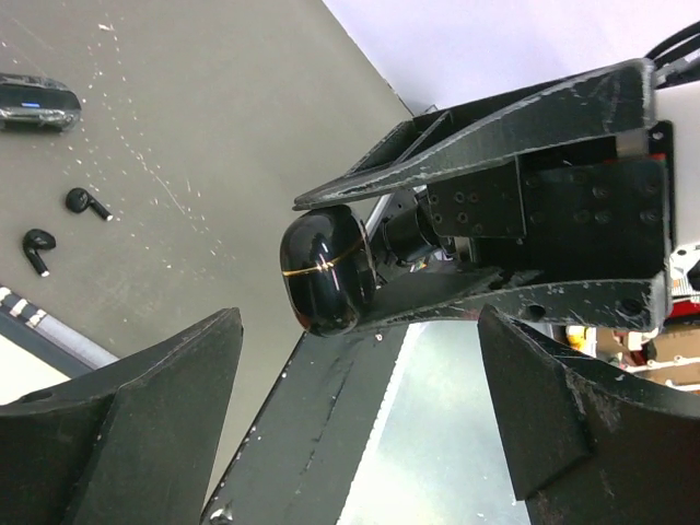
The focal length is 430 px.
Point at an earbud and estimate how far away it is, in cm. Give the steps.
Position in the image: (37, 240)
Endpoints: (32, 267), (42, 230)
Span in the image = √((42 - 32)² + (267 - 230)²) = 38 px
Real span ≈ 2.5 cm
Depth = focal length · real span / span in the image = 430 · 2.5 / 38 = 28.3 cm
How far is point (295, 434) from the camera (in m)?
0.375
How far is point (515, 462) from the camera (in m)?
0.113
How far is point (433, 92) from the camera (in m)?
0.700
